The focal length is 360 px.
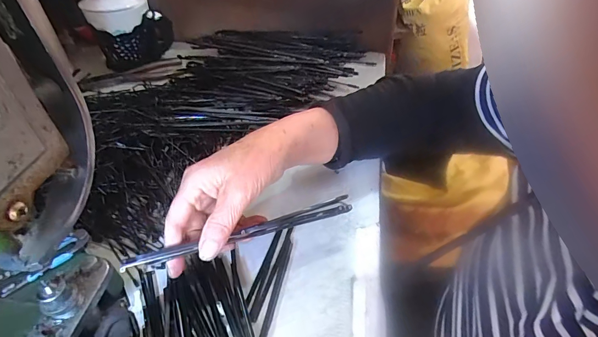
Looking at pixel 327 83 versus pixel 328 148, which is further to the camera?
pixel 327 83

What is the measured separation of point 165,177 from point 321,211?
0.178m

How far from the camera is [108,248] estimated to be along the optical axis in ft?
1.101

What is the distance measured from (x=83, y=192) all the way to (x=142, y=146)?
165 millimetres

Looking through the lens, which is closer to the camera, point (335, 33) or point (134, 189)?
point (134, 189)

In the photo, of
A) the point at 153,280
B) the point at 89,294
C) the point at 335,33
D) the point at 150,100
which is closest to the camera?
the point at 89,294

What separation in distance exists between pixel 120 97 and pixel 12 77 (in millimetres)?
351

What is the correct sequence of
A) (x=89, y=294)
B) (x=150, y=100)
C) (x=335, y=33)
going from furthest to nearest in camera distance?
(x=335, y=33) > (x=150, y=100) > (x=89, y=294)

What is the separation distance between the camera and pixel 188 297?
293mm

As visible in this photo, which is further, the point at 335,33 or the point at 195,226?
the point at 335,33

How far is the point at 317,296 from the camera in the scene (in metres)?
0.294

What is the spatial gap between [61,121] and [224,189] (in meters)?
0.116

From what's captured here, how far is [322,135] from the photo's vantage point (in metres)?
0.329

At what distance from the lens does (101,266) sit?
0.920ft

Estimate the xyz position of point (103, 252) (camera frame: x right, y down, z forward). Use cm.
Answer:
(-18.2, 7.8, 33.3)

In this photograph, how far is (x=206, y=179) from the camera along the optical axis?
11.00 inches

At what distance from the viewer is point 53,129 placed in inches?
7.66

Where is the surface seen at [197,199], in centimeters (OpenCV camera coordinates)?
(-8.0, 2.4, 28.2)

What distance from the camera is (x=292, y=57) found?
544mm

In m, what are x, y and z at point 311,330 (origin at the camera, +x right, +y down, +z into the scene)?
(0.010, 0.124, 0.275)

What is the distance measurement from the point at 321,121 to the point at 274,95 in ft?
0.547

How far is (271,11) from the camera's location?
1.897 ft

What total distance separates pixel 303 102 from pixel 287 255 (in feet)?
0.741
